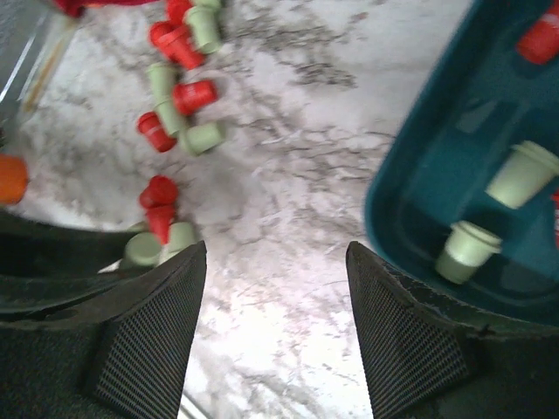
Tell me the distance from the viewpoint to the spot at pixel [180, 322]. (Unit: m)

0.111 metres

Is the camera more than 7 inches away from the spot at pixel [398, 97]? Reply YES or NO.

YES

